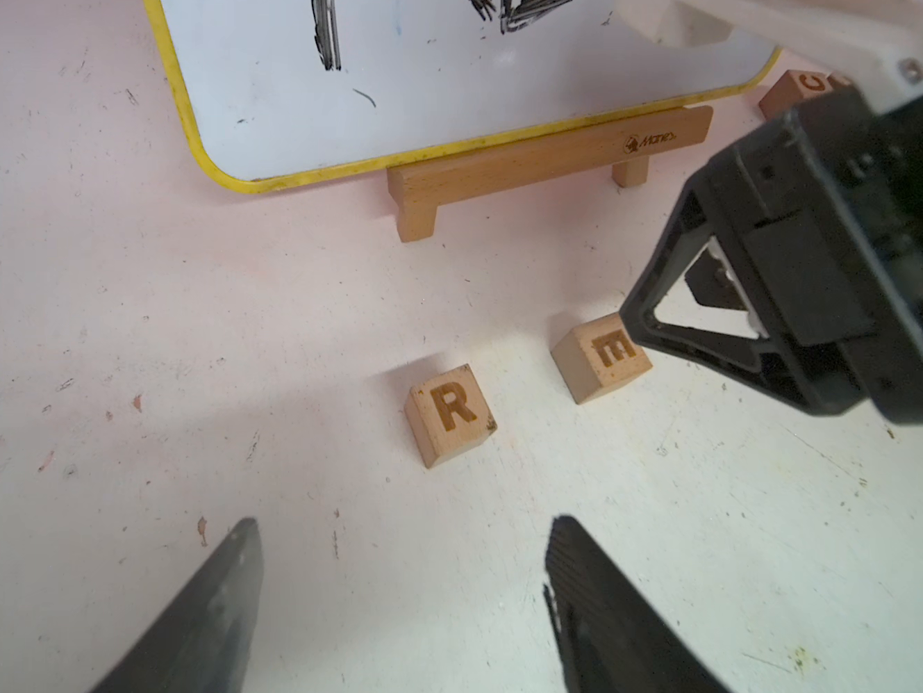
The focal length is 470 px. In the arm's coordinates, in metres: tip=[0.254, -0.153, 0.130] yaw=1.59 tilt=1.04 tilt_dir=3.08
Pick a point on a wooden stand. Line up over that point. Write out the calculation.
Wooden stand: at (618, 144)
Where the gripper would land: (368, 573)
Offset right in the picture ~ 0.124 m
Offset up in the picture ~ 0.185 m
Picture right, in the arm's axes = (cos(yaw), sin(yaw)) = (cos(1.59), sin(1.59)) = (-0.019, 1.000)
Picture up, in the arm's axes = (-sin(yaw), cos(yaw)) = (-1.000, -0.019)
Move = offset right * picture right + offset up * picture up = 0.124 * (-0.019, 1.000) + 0.185 * (-1.000, -0.019) = (-0.187, 0.120) m
Goal = tip + move = (0.254, -0.153) + (-0.187, 0.120) = (0.067, -0.033) m
Length of the move = sqrt((-0.187)**2 + 0.120**2) = 0.222 m
Lined up to begin with (within 0.02 m)? 0.222 >= 0.02, so no
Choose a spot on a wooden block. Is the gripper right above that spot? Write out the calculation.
Wooden block: at (446, 407)
Where the gripper would land: (368, 573)
Offset right in the picture ~ 0.029 m
Offset up in the picture ~ 0.056 m
Picture right, in the arm's axes = (cos(yaw), sin(yaw)) = (cos(1.59), sin(1.59)) = (-0.019, 1.000)
Picture up, in the arm's axes = (-sin(yaw), cos(yaw)) = (-1.000, -0.019)
Move = offset right * picture right + offset up * picture up = 0.029 * (-0.019, 1.000) + 0.056 * (-1.000, -0.019) = (-0.057, 0.028) m
Goal = tip + move = (0.254, -0.153) + (-0.057, 0.028) = (0.197, -0.125) m
Length of the move = sqrt((-0.057)**2 + 0.028**2) = 0.064 m
Lined up (within 0.02 m)? 0.064 >= 0.02, so no
